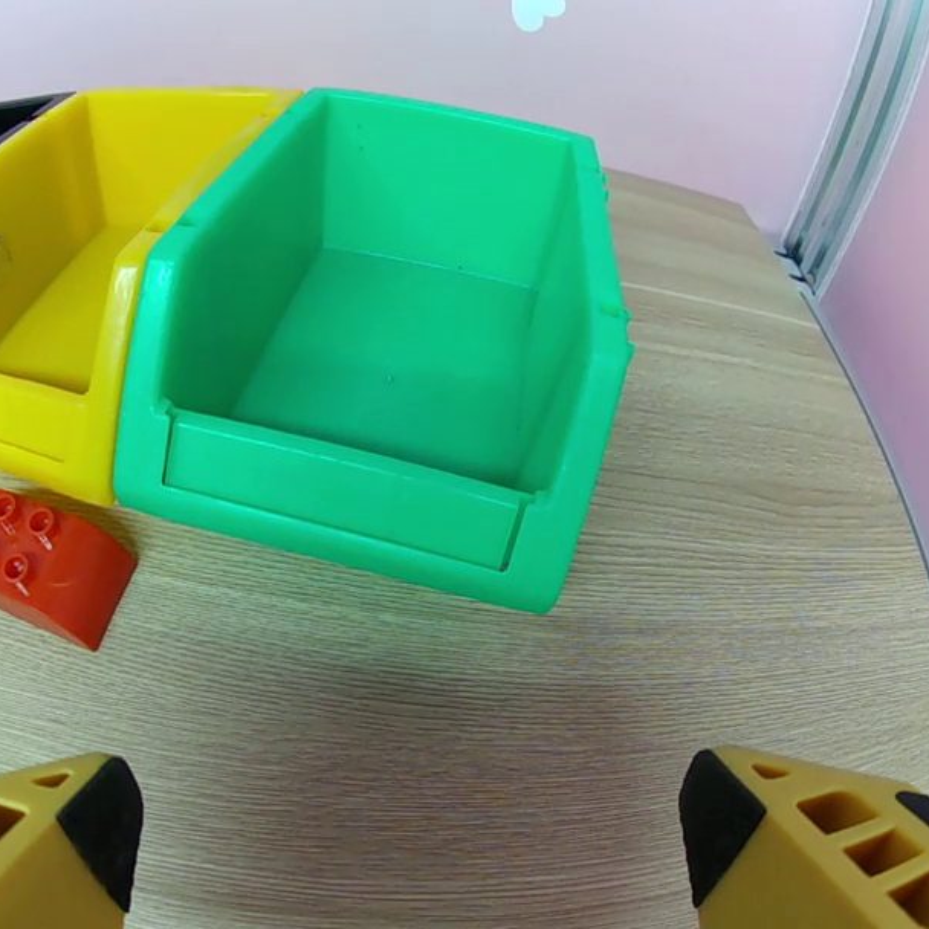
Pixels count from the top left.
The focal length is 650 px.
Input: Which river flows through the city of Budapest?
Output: The Danube.
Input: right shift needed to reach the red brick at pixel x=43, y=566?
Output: no
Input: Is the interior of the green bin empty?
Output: Yes, the interior of the green bin is empty.
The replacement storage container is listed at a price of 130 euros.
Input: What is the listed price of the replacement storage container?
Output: The listed price is 130 euros.
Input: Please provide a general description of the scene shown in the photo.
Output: A green bin and a yellow bin stand side by side on a surface with a wood-grain appearance, with part of a dark object visible beyond the yellow bin. A red toy brick lies in front of the bins at the left, and two yellow gripper fingers with black tips appear at the lower corners. Pale pinkish panels are visible in the background.
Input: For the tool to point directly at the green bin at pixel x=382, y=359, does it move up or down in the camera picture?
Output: up
